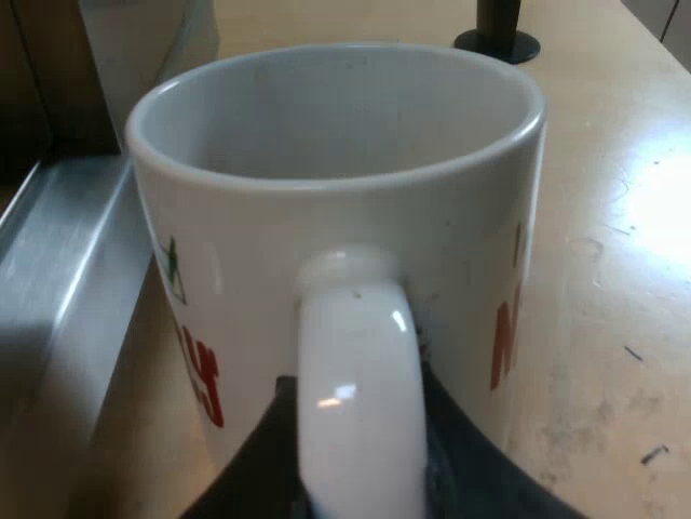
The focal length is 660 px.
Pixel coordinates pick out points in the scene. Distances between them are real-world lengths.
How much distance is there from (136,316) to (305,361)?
150mm

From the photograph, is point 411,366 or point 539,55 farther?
point 539,55

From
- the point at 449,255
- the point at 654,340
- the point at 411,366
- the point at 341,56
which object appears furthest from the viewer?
the point at 654,340

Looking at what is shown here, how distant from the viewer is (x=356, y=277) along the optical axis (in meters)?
0.111

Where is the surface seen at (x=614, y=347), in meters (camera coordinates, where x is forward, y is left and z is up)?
(0.216, -0.084, -0.025)

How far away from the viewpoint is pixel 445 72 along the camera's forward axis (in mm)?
160

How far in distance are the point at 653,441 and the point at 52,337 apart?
161mm

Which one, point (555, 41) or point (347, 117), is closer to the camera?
point (347, 117)

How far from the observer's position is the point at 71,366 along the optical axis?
0.155 metres

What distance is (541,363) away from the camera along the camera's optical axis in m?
0.210

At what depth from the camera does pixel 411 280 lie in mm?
126

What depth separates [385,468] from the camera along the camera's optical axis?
0.263 feet

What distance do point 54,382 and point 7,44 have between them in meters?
0.110

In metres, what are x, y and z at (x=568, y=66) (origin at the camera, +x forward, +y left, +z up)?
(0.380, -0.122, 0.117)

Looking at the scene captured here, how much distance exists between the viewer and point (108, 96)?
0.675 ft

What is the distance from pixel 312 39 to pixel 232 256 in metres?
0.320

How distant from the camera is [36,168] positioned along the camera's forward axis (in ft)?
0.643

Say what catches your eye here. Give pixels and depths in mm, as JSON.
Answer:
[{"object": "white glare", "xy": [659, 200], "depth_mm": 279}]
